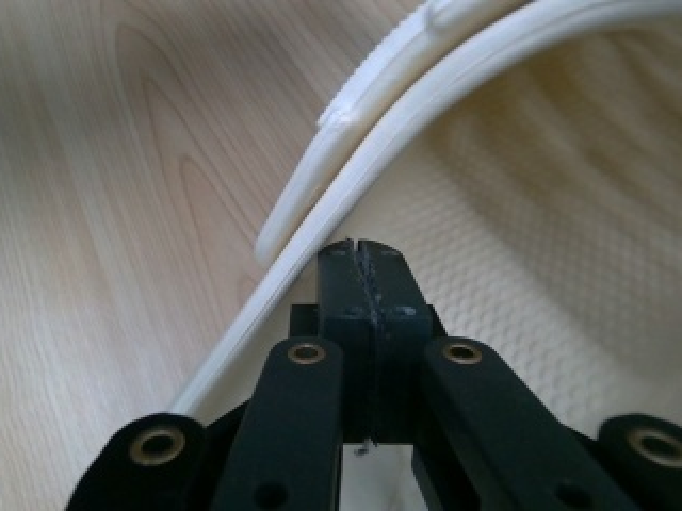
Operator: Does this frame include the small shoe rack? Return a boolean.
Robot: false
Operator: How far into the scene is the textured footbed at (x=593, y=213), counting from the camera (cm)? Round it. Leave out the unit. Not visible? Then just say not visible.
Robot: 15
